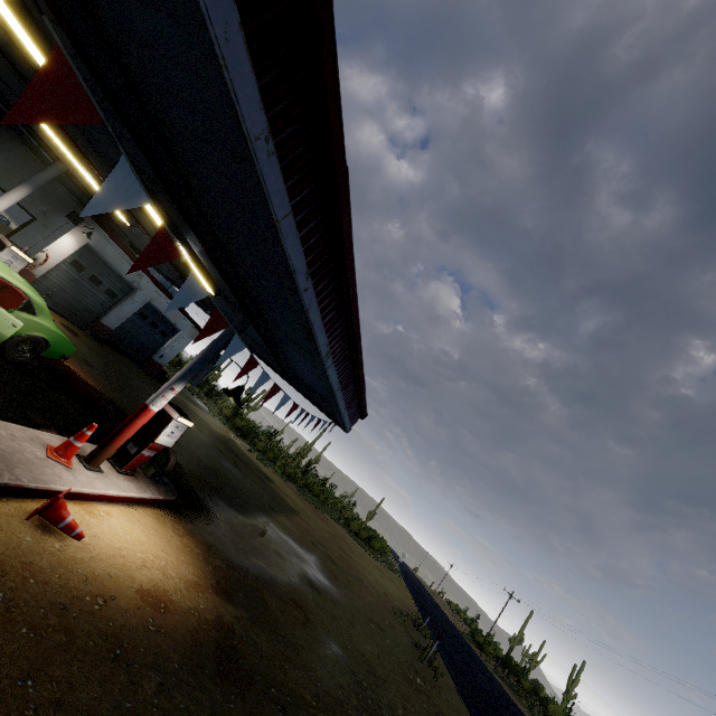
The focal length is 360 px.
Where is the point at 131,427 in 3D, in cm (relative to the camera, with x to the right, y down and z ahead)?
(-414, 128, 654)

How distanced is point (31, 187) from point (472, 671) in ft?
100

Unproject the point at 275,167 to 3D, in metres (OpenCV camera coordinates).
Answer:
(-0.59, -1.37, 2.57)

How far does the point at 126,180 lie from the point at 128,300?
1980 cm

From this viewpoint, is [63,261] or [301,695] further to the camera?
[63,261]

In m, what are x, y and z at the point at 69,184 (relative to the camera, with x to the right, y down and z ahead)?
(-10.36, -6.26, 12.88)

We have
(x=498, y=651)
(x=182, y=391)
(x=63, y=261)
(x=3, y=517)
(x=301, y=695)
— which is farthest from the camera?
(x=498, y=651)

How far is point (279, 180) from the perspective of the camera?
8.75 ft

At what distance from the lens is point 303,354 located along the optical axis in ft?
24.8

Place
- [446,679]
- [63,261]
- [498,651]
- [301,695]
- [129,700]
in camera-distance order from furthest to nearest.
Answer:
1. [498,651]
2. [63,261]
3. [446,679]
4. [301,695]
5. [129,700]

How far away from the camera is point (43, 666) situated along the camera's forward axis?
3096mm

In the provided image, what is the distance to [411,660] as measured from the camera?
40.6ft

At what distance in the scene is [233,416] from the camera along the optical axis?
4484 cm

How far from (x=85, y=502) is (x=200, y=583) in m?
2.31

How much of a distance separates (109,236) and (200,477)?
1185cm

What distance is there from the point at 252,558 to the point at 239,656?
420 cm

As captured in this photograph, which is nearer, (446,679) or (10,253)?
(10,253)

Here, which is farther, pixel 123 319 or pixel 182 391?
pixel 182 391

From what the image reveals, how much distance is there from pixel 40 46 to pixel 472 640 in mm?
58277

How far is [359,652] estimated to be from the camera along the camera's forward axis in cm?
918

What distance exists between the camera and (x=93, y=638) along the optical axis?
3.69m

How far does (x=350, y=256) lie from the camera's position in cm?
402

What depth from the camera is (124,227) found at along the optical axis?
11.6m
